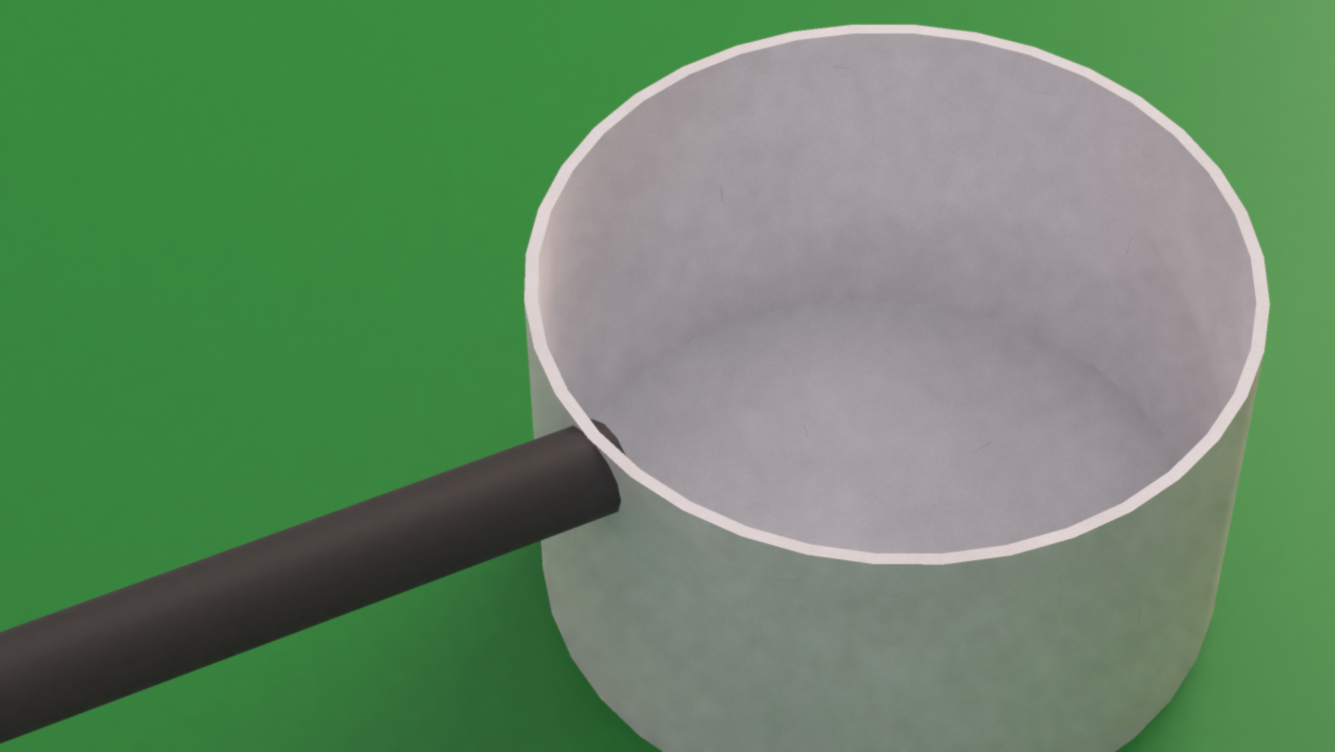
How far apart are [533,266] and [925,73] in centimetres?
12.2

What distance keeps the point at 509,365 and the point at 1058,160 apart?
15.1 centimetres

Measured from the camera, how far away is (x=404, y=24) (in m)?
1.181

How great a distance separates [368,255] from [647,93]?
0.412ft

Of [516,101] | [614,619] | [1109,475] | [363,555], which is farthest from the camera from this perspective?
[516,101]

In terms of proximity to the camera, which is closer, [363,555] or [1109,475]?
[363,555]

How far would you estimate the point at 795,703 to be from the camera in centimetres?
97.2

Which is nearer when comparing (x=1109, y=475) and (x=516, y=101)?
(x=1109, y=475)

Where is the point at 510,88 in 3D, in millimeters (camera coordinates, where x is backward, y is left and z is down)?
(-1164, 42, -78)

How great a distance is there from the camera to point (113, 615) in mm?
890

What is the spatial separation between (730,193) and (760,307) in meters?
0.044

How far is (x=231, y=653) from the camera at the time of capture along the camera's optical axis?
90.6cm

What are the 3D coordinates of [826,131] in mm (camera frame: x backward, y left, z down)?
(-1062, -39, -60)

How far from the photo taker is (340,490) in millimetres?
1068

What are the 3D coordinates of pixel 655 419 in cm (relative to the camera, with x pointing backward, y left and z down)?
(-107.8, 0.3, 1.1)

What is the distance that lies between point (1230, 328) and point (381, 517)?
0.217 meters

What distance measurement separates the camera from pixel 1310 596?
1.046m

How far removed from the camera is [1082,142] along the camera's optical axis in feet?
3.428

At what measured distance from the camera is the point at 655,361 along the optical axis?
3.580ft

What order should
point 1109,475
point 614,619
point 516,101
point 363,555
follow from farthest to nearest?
point 516,101 → point 1109,475 → point 614,619 → point 363,555

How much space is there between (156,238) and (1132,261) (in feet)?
0.843

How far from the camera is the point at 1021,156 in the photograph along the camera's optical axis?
105.9 cm

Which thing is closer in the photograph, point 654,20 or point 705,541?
point 705,541
